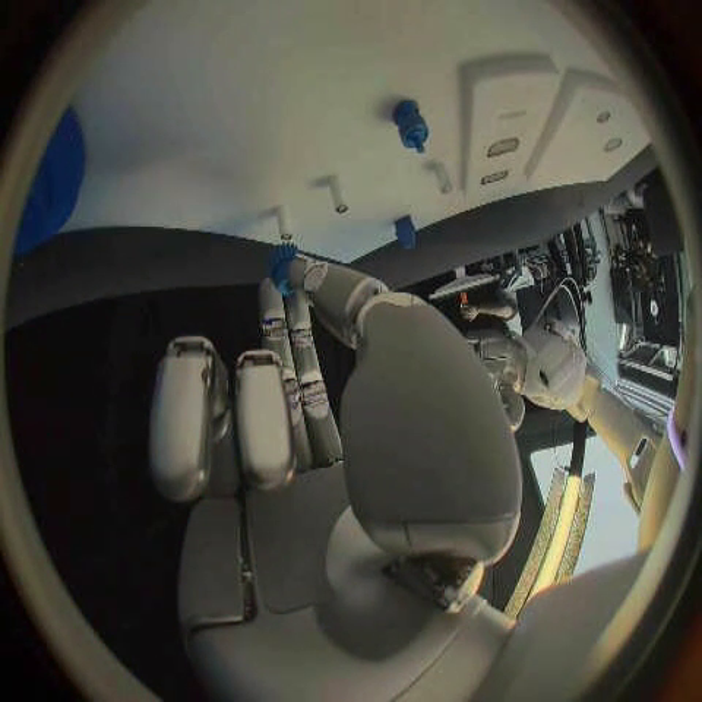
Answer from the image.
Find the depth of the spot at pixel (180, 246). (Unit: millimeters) 115 mm
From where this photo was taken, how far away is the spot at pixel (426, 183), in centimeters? 12.9 cm
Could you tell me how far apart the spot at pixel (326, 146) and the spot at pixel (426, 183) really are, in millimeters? 91 mm
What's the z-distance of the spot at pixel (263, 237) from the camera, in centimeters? 14.8 cm
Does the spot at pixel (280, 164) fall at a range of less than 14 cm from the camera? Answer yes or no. yes
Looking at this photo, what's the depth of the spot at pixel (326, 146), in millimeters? 82 mm
